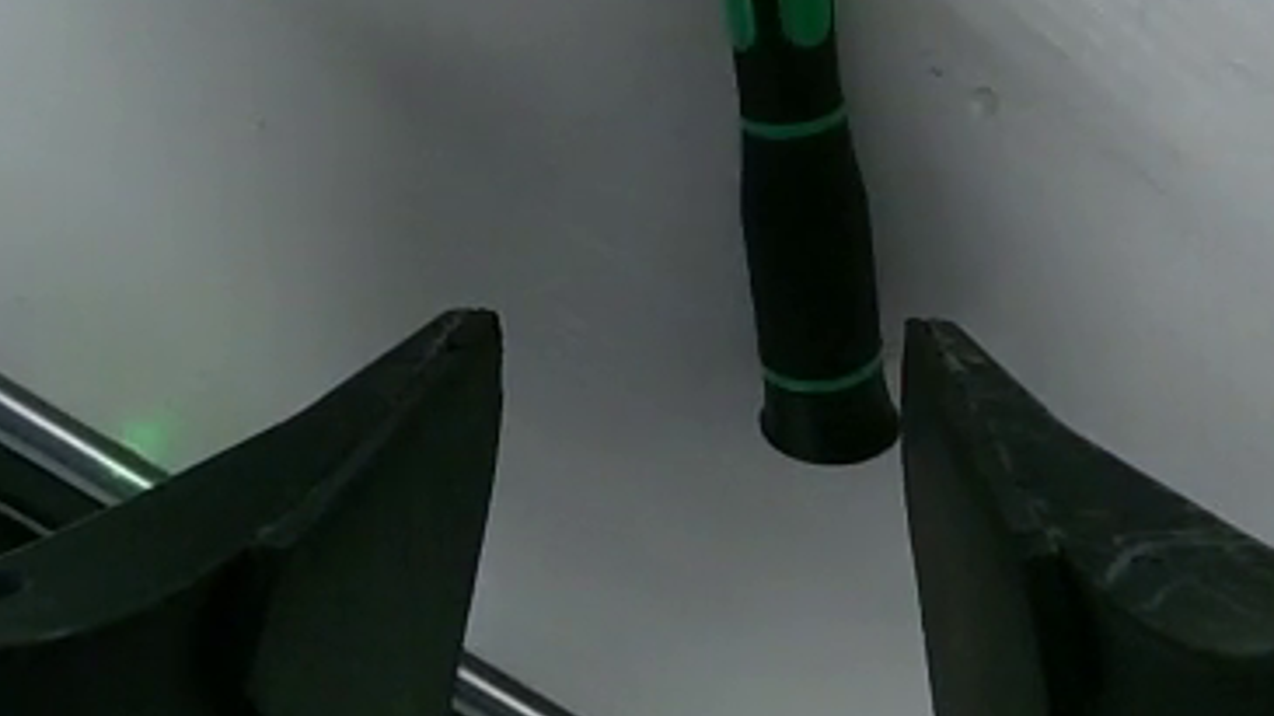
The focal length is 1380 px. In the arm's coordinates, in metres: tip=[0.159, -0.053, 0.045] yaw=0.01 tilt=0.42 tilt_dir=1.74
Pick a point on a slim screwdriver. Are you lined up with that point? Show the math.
Slim screwdriver: pixel (811, 256)
Spot straight below the gripper: (723, 183)
Offset right in the picture ~ 0.013 m
Offset up in the picture ~ -0.003 m
Picture right, in the arm's axes = (cos(yaw), sin(yaw)) = (cos(0.01), sin(0.01)) = (1.000, 0.010)
Picture up, in the arm's axes = (-sin(yaw), cos(yaw)) = (-0.010, 1.000)
Move = offset right * picture right + offset up * picture up = 0.013 * (1.000, 0.010) + (-0.003) * (-0.010, 1.000) = (0.013, -0.003) m
Target = tip + move = (0.159, -0.053) + (0.013, -0.003) = (0.172, -0.056) m
Length of the move = sqrt(0.013**2 + (-0.003)**2) = 0.013 m
Lined up (within 0.02 m)? 0.013 < 0.02, so yes
